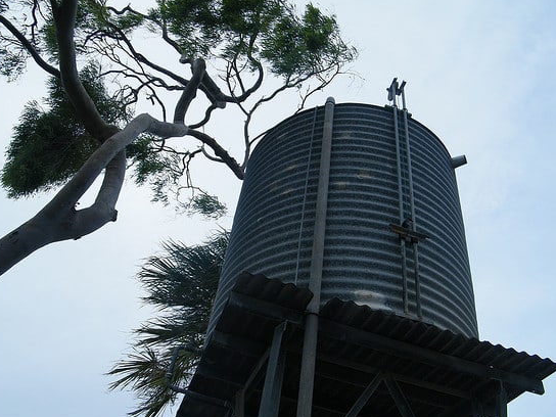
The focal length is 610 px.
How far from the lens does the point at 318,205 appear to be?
6.84 m

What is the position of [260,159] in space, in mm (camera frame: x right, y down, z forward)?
(-248, -671, 8484)

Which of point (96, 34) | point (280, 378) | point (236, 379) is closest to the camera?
point (280, 378)

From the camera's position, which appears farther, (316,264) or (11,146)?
(11,146)

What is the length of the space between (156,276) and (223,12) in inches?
213

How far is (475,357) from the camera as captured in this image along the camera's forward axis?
607 centimetres

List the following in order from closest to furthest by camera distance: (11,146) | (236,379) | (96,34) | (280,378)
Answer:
(280,378), (236,379), (11,146), (96,34)

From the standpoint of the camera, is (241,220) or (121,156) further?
(241,220)

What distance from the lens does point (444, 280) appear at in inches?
267

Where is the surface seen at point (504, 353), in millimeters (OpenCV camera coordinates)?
(2224, 1422, 6052)

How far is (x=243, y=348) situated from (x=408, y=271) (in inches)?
74.7

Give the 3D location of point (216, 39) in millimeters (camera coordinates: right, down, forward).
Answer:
(-1278, -3494, 12693)

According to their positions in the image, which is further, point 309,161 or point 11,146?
point 11,146

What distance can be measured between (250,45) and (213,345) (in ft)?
25.9

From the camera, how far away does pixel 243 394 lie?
22.6 feet

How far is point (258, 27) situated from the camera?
12457 mm

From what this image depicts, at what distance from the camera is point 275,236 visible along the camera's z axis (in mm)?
6977

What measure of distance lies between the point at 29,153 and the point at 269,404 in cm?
637

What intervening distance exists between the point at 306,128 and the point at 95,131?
2.80 metres

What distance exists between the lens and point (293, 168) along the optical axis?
764 centimetres

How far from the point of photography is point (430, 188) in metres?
7.65

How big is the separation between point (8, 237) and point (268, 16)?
9.19m

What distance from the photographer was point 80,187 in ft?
16.3
